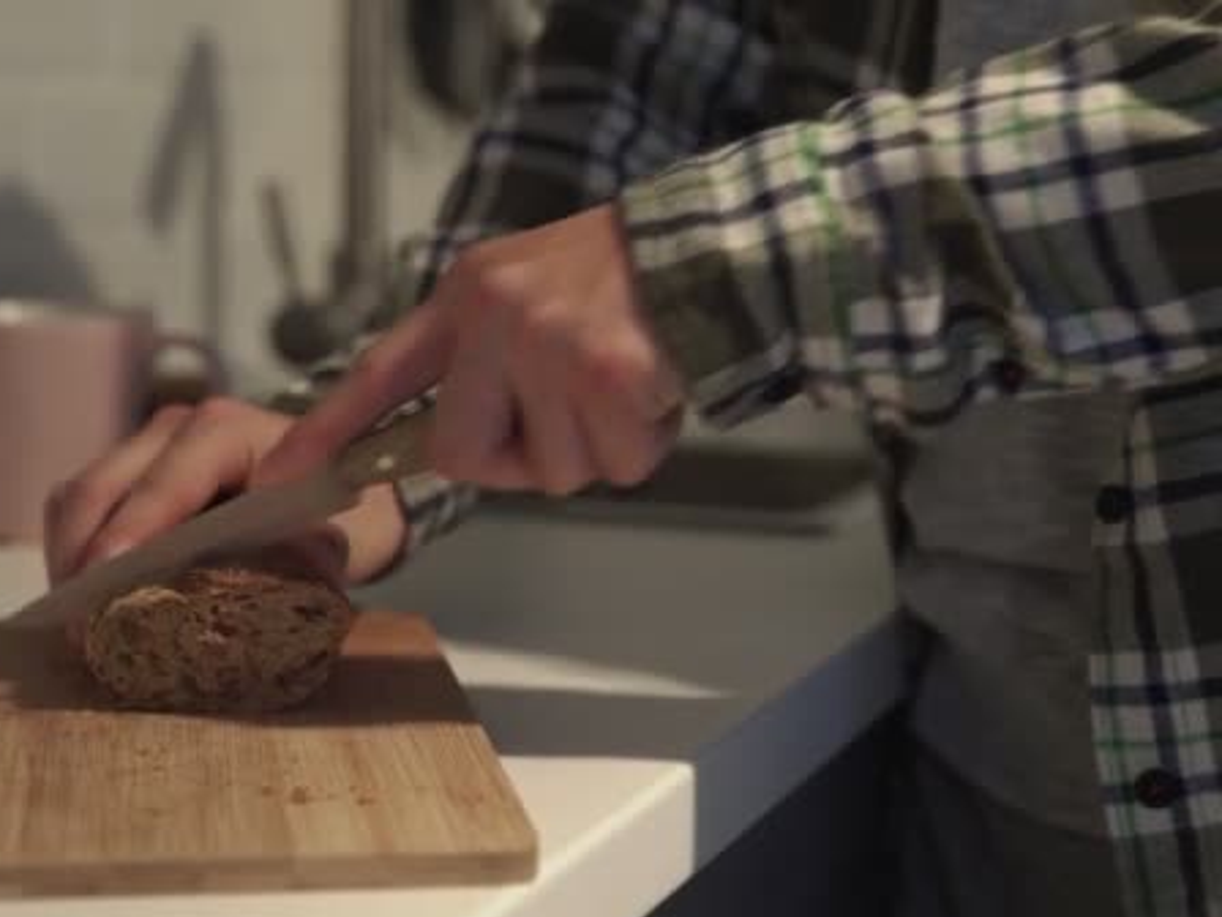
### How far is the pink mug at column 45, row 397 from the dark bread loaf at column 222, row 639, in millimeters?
420 millimeters or so.

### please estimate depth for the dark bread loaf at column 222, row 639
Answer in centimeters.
It's about 130.7 centimeters away.

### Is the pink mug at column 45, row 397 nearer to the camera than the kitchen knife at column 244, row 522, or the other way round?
Pretty sure it's the kitchen knife.

